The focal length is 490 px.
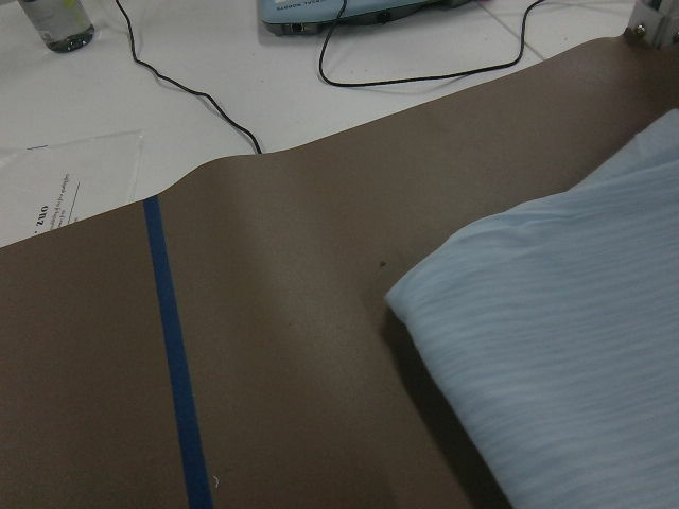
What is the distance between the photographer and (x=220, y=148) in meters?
0.52

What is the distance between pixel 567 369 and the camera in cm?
22.7

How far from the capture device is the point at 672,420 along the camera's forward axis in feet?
0.69

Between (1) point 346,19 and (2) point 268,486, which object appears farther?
(1) point 346,19

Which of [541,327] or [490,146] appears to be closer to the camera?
[541,327]

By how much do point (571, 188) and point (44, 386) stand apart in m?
0.31

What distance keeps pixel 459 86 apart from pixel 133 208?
366mm

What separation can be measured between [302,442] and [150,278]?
136 mm

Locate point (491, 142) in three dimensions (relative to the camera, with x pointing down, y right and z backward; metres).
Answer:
(-0.075, 0.099, -0.321)

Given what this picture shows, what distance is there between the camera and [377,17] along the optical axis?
60.9cm

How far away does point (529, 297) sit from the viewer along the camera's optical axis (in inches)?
9.92

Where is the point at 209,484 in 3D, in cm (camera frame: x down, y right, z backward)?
(10.0, -5.8, -21.8)

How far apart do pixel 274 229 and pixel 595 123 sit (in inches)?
8.59

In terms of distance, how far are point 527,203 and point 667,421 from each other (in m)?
0.13

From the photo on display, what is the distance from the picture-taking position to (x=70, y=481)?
0.743ft

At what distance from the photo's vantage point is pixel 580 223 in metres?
0.27

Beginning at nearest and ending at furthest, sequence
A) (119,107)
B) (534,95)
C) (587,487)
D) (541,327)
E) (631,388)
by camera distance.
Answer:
(587,487), (631,388), (541,327), (534,95), (119,107)

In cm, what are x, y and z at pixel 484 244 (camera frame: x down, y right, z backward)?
(-0.7, 7.9, -27.2)

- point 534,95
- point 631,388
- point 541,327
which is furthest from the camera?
point 534,95

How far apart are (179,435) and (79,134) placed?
45.4 centimetres

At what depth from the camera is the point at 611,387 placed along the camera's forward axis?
8.66 inches

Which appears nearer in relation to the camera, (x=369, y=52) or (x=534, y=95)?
(x=534, y=95)

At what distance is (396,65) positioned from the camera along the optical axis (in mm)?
565
